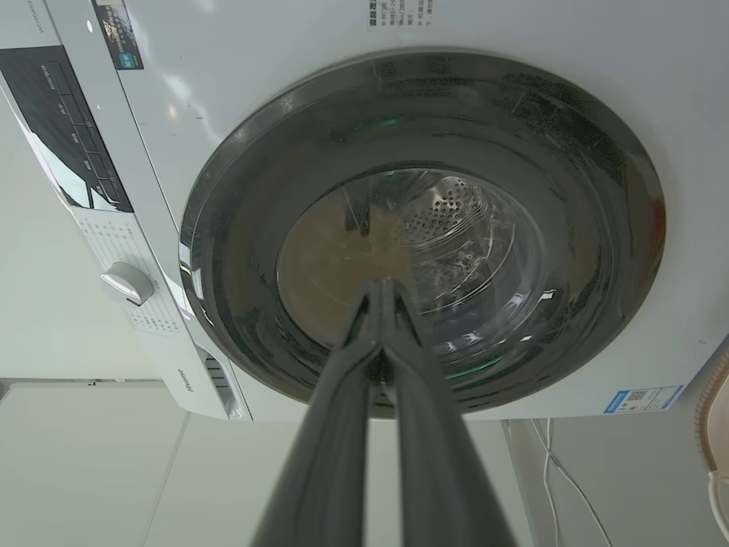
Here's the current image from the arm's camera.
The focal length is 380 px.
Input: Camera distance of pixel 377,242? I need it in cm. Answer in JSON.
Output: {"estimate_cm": 43.4}
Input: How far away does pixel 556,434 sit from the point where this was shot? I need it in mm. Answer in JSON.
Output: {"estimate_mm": 1136}
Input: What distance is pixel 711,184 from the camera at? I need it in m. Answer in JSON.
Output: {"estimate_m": 0.366}
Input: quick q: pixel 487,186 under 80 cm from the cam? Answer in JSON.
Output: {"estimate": true}
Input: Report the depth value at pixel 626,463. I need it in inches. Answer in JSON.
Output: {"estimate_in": 31.4}
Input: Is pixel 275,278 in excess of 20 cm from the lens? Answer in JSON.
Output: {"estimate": true}
